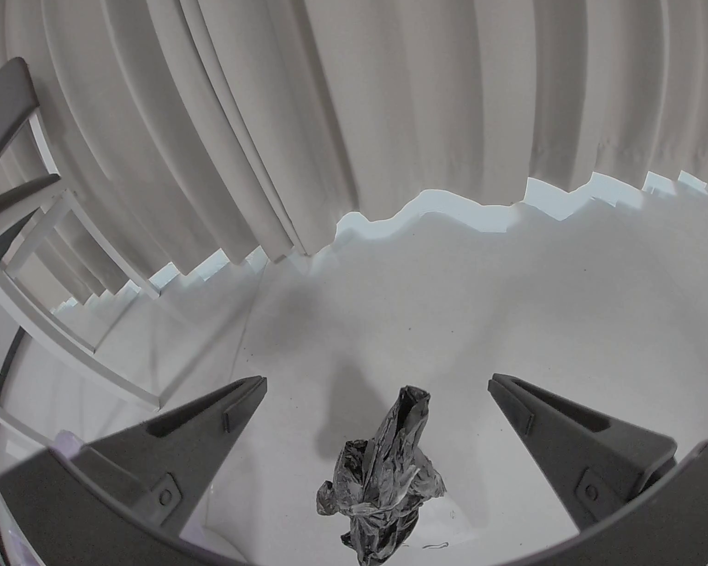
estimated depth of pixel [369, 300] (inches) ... 15.5
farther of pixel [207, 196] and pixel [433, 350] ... pixel [207, 196]
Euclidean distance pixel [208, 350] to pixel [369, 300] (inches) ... 12.8
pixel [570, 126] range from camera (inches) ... 10.7
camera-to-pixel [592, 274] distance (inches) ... 11.1
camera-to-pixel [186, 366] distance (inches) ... 15.9
